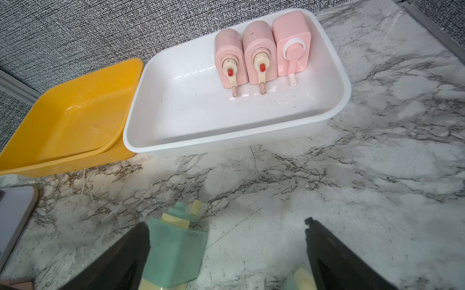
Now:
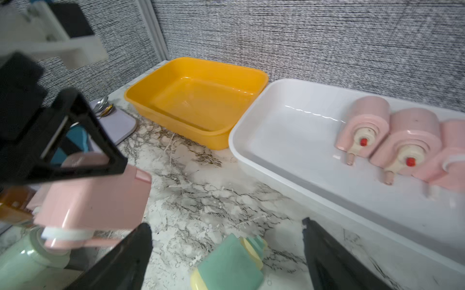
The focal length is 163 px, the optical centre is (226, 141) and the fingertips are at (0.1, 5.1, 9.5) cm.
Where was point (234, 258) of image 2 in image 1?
[154, 236]
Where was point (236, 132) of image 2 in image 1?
[129, 130]
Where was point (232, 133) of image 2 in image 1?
[124, 134]
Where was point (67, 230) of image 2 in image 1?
out of view
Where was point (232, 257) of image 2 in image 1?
[153, 236]
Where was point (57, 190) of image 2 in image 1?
out of view
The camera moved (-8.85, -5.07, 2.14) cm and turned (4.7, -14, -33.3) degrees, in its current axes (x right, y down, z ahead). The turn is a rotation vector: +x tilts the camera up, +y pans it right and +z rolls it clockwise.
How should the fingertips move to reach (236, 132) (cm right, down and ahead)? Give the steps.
Match in image 1: (129, 130)
Lens distortion: small
With the camera's turn undone = (129, 130) rotated by (-4.7, 14, 33.3) degrees = (191, 108)
Shift in x = 191 - 236 = -45 px
Pixels from centre = 191 - 226 = -35 px
Depth = (focal length * move right - pixels from centre * move ahead) / shift = (163 * (-8.85) - (-35) * 2.14) / (-45) = (-1442.55 - (-74.9)) / (-45) = -1367.65 / (-45) = 30.4 cm
Right of the camera ≈ 1.9 cm
Down from the camera ≈ -1.5 cm
From the fingertips = (right, down, depth) - fingertips = (1.9, -1.5, 30.4) - (0.1, 5.1, 9.5) = (1.8, -6.6, 20.9) cm
Between the fingers? no
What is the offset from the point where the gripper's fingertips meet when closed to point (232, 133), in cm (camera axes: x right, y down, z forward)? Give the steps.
Match in image 1: (124, 134)
Lens distortion: small
With the camera's turn undone = (124, 134) rotated by (-4.7, 14, 33.3) degrees = (186, 109)
Shift in x = 186 - 232 = -46 px
Pixels from centre = 186 - 226 = -40 px
Depth = (focal length * move right - pixels from centre * move ahead) / shift = (163 * (-8.85) - (-40) * 2.14) / (-46) = (-1442.55 - (-85.6)) / (-46) = -1356.95 / (-46) = 29.5 cm
Right of the camera = (x - centre x) * depth / focal length = (232 - 226) * 29.5 / 163 = 1.1 cm
Down from the camera = (y - centre y) * depth / focal length = (133 - 141) * 29.5 / 163 = -1.4 cm
From the fingertips = (right, down, depth) - fingertips = (1.1, -1.4, 29.5) - (0.1, 5.1, 9.5) = (1.0, -6.5, 20.0) cm
Between the fingers? no
